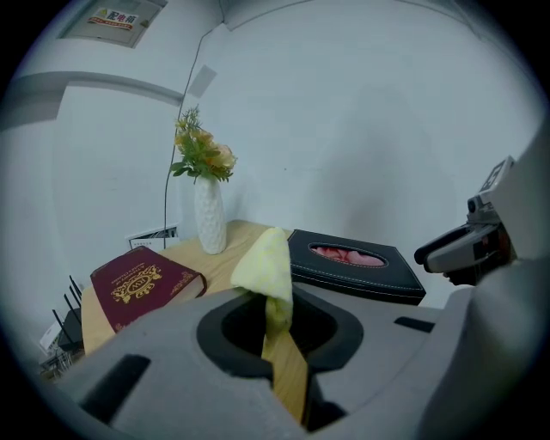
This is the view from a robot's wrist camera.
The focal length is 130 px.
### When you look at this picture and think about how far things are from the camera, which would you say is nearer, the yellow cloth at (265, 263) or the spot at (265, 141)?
yellow cloth at (265, 263)

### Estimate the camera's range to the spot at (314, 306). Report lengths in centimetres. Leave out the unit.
6.2

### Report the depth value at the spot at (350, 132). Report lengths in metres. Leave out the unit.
0.341

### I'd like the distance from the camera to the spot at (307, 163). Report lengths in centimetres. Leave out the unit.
42.6

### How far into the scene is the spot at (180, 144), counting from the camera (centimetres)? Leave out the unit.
22.3

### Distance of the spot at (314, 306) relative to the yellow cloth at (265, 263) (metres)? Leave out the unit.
0.041

